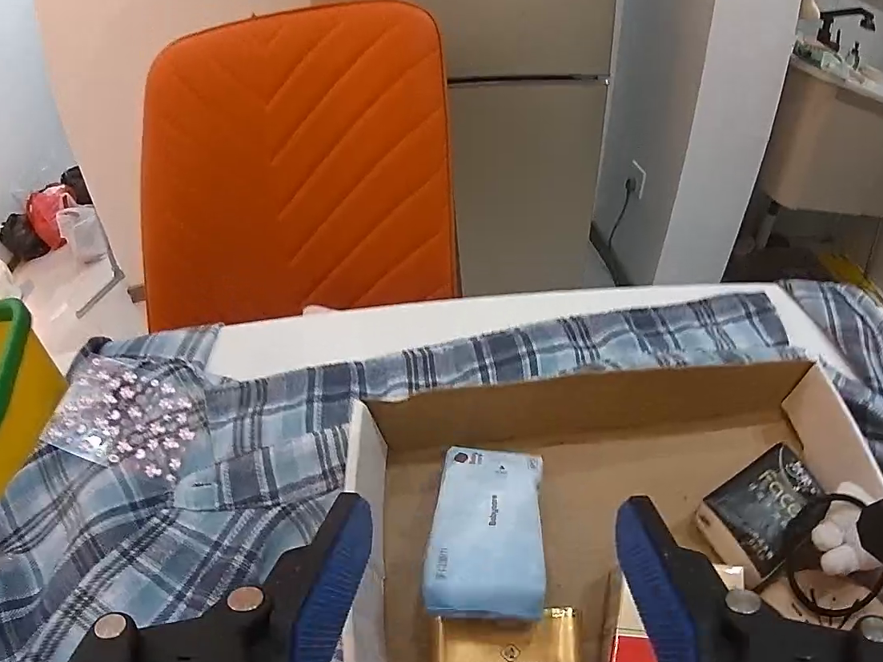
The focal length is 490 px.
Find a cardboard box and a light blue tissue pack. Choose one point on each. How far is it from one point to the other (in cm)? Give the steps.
Cardboard box: at (596, 403), depth: about 22.6 cm
Light blue tissue pack: at (486, 535), depth: about 18.0 cm
Difference in the image plane: about 7.0 cm
Depth difference = 22.6 - 18.0 = 4.6 cm
Distance = sqrt(difference in the image plane^2 + depth difference^2) = sqrt(7.0^2 + 4.6^2) = 8.4 cm
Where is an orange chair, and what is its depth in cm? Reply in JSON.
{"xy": [300, 162], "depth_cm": 41.4}
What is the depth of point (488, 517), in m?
0.185
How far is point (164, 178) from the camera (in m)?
0.416
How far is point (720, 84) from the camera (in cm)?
84.5
